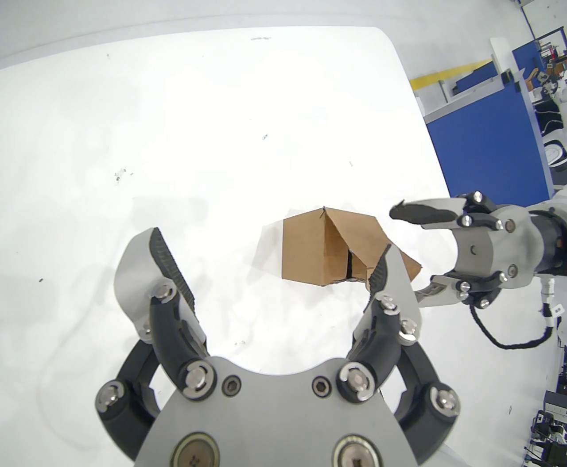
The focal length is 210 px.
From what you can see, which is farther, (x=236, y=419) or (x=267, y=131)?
(x=267, y=131)

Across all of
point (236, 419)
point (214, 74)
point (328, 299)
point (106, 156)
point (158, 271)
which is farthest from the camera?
point (328, 299)

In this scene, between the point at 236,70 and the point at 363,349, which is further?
the point at 236,70

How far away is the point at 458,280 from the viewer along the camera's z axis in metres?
0.17

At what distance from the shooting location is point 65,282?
177 mm

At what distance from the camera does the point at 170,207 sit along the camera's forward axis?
222 millimetres

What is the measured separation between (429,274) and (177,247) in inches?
19.60

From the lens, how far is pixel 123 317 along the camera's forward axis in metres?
0.20

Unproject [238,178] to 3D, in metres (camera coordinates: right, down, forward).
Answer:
(-0.045, -0.074, 0.260)

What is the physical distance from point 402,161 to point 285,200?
305mm

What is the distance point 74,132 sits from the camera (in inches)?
7.28

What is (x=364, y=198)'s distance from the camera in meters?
0.37

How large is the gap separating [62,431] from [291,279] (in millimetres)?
264

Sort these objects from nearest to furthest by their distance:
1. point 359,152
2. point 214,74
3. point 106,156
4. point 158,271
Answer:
1. point 158,271
2. point 106,156
3. point 214,74
4. point 359,152

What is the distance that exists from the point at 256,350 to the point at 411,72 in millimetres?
2636

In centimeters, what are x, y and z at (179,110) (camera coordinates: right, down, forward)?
(-10.8, -14.4, 23.1)

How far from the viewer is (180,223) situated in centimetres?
22.6

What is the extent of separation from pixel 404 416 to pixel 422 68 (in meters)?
2.93

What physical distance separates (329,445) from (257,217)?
0.24 m

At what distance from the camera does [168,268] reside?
0.295ft

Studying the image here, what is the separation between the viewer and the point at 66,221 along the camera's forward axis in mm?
180

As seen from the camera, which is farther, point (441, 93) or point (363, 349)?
point (441, 93)

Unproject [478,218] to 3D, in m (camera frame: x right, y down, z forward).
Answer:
(0.166, -0.018, 0.165)
